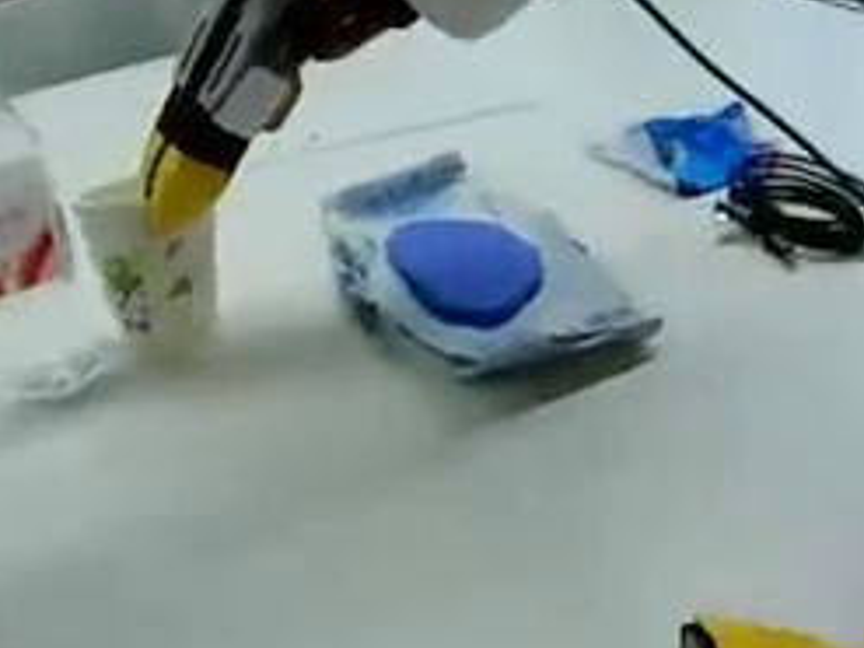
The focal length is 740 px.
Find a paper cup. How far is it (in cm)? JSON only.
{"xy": [159, 281], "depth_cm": 34.9}
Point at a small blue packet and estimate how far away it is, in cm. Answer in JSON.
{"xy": [449, 264], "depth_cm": 39.8}
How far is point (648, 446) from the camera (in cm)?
27.5
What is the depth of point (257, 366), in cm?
36.1
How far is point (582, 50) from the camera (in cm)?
82.8
